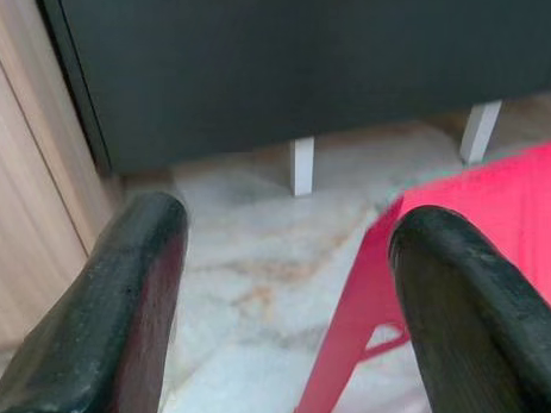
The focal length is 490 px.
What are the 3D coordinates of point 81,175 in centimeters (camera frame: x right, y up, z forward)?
(-24.2, 3.9, 59.7)

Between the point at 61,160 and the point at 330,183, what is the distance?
2.118ft

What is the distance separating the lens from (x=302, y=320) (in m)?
0.811

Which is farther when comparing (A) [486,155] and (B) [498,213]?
(A) [486,155]

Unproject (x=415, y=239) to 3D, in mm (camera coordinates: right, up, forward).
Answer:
(27, -6, 95)

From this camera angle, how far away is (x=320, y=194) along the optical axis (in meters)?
1.031

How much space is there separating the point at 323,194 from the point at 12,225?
0.634m

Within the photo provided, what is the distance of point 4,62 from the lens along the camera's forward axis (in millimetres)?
421

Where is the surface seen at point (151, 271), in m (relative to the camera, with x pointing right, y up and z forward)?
(-0.019, -0.010, 0.074)

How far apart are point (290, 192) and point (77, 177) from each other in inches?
20.88

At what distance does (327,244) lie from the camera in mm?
932

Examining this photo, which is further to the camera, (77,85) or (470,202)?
(77,85)

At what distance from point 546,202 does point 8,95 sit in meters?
0.467

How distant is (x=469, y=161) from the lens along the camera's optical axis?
1092mm

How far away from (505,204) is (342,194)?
667 mm

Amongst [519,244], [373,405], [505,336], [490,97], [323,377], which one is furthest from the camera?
[490,97]

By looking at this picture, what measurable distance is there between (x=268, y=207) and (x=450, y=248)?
920 mm

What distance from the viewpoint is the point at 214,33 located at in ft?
2.094

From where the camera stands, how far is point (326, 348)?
50.2cm

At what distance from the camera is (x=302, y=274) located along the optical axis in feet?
2.890

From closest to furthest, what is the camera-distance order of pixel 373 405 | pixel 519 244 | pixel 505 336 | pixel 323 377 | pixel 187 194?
pixel 505 336 < pixel 519 244 < pixel 323 377 < pixel 373 405 < pixel 187 194

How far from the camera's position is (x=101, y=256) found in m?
0.075

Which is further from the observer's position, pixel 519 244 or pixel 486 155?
pixel 486 155
